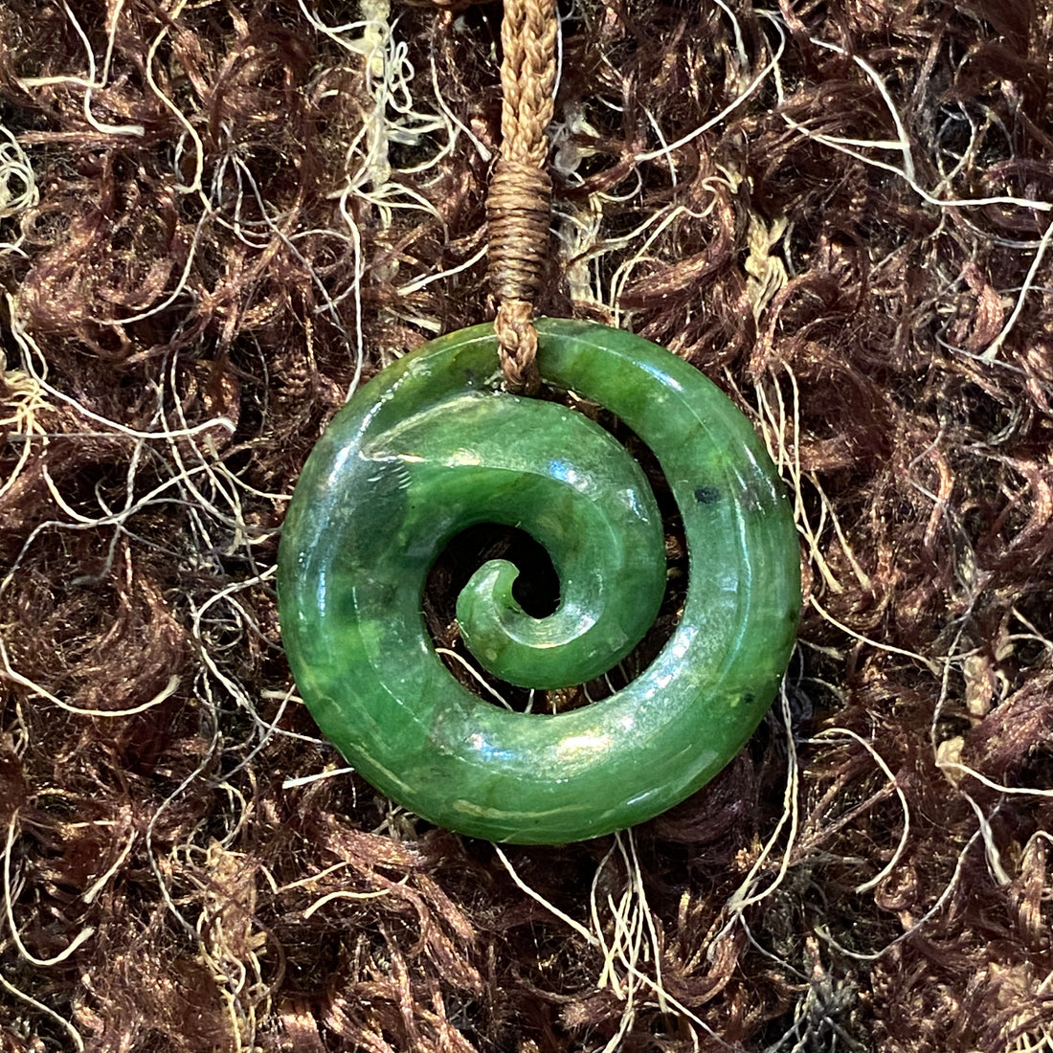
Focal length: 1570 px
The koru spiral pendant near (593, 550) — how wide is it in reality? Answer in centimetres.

4.1 cm

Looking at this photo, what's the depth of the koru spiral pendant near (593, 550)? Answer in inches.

4.9 in

